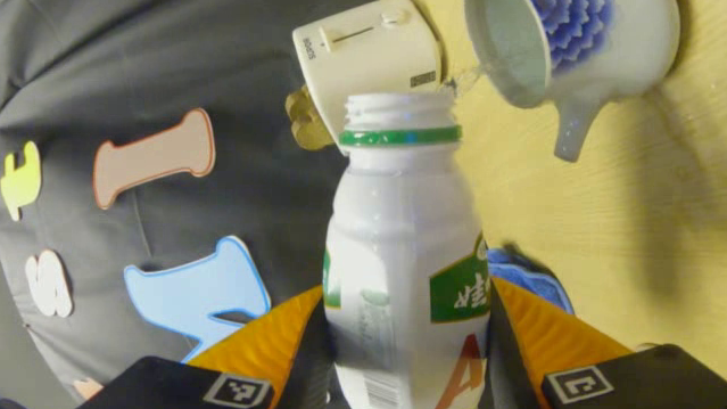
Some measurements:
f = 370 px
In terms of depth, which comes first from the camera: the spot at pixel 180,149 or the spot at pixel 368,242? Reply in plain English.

The spot at pixel 368,242, by the look of it.

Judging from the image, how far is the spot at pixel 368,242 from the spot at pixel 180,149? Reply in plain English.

roughly 679 millimeters

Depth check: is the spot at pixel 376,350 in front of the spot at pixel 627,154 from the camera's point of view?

Yep.

